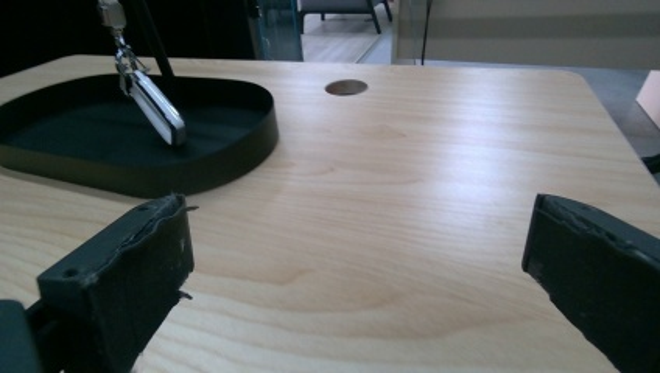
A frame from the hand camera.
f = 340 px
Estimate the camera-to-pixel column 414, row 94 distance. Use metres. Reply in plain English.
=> About 0.357 m.
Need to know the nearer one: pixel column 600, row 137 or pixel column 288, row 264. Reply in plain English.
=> pixel column 288, row 264
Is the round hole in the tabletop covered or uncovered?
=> The round hole in the tabletop looks uncovered.
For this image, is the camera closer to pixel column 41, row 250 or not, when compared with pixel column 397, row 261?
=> No
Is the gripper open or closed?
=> The gripper is open, with its two jaws spread wide apart.
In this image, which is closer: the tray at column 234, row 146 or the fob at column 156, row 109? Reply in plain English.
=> The tray, by the look of it.
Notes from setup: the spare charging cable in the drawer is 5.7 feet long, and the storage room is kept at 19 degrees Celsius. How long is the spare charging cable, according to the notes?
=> The spare charging cable is 5.7 feet long.
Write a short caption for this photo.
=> Robot gripper over a wooden table
